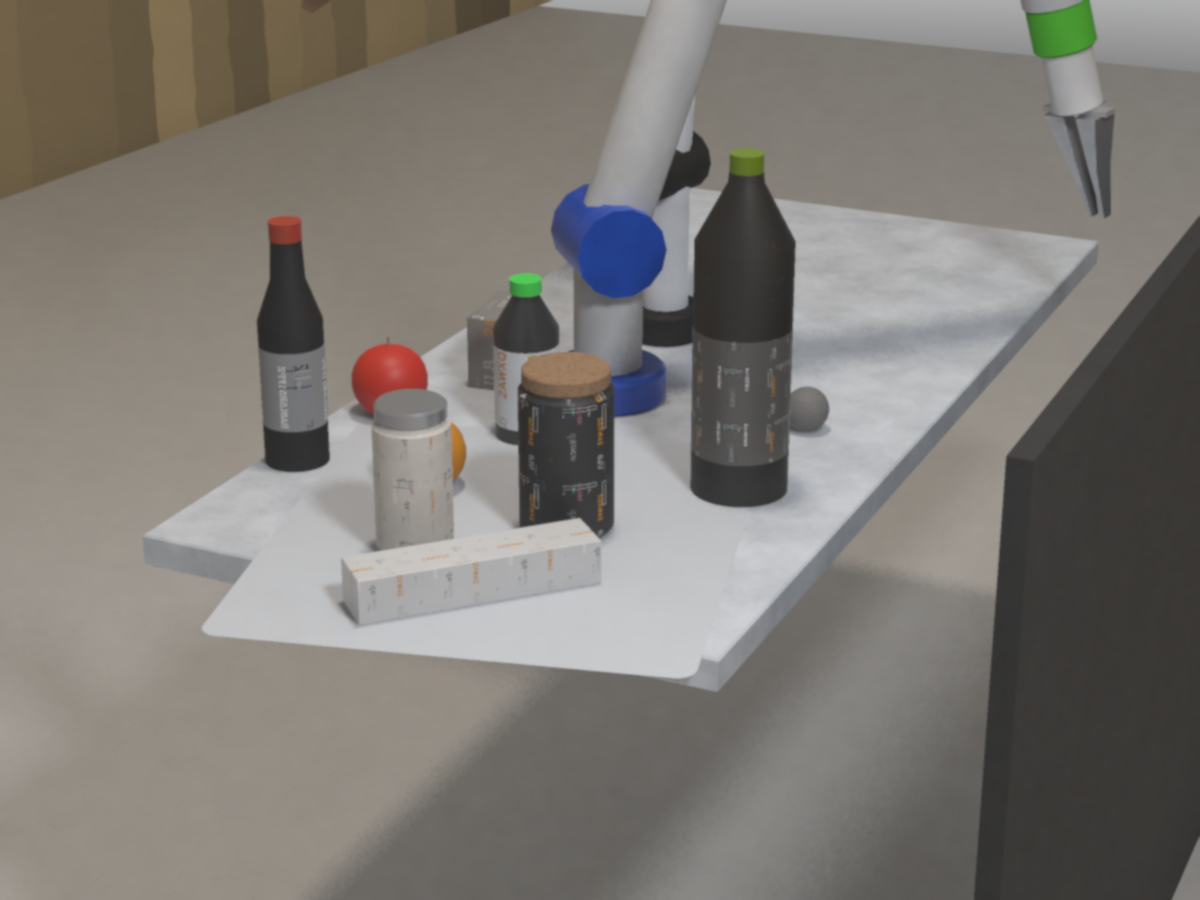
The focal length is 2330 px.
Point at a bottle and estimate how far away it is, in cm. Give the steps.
Pixel: (742, 343)
Opposite edges: (738, 507), (747, 148)
Size in the image = sqrt((747 - 738)^2 + (507 - 148)^2) = 359 px
True size ≈ 31.8 cm
Distance = focal length * true size / size in the image = 2330 * 31.8 / 359 = 206.4 cm
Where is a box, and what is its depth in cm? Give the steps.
Pixel: (470, 571)
Opposite edges: (343, 592), (600, 549)
Size in the image = sqrt((600 - 343)^2 + (592 - 549)^2) = 261 px
True size ≈ 21.3 cm
Distance = focal length * true size / size in the image = 2330 * 21.3 / 261 = 190.1 cm
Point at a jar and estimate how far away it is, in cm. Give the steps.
Pixel: (412, 469)
Opposite edges: (409, 389), (415, 544)
Size in the image = sqrt((415 - 409)^2 + (544 - 389)^2) = 155 px
True size ≈ 12.9 cm
Distance = focal length * true size / size in the image = 2330 * 12.9 / 155 = 193.9 cm
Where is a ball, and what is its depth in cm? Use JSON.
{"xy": [808, 409], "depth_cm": 219.9}
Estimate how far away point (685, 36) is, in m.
2.15
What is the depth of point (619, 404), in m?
2.25
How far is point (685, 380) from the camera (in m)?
2.35
